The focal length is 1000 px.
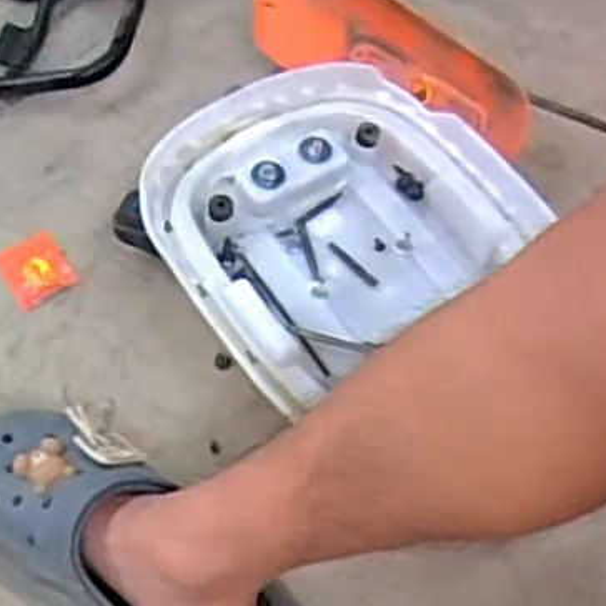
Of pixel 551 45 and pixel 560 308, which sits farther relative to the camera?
pixel 551 45

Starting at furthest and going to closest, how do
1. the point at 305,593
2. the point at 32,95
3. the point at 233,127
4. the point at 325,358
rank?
the point at 32,95 → the point at 233,127 → the point at 325,358 → the point at 305,593

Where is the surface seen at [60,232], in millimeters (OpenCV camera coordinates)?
(-207, -60, 849)

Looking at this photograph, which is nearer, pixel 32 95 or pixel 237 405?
pixel 237 405

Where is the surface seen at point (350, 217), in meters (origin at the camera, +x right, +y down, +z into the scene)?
(0.037, -0.067, 0.786)

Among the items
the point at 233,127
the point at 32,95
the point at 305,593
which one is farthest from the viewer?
the point at 32,95

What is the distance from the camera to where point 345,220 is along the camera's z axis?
0.784m

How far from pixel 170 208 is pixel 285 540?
320 millimetres

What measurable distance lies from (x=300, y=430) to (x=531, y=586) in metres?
0.234

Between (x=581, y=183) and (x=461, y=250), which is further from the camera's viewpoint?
(x=581, y=183)

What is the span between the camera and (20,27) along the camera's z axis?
1.006 m

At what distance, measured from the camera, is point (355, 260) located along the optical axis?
0.768m

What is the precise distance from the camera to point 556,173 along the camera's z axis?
88.3 centimetres

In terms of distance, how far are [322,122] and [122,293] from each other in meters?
0.217

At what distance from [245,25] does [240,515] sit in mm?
646

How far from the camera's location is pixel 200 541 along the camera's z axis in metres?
0.556

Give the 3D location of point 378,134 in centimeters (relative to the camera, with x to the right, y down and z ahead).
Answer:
(6.2, -13.7, 81.0)

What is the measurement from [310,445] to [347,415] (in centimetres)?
3.3

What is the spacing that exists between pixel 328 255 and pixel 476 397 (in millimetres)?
354

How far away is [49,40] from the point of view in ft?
3.340

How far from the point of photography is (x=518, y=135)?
2.869ft

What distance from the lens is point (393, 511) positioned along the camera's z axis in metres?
0.478

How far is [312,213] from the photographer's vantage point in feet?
2.574
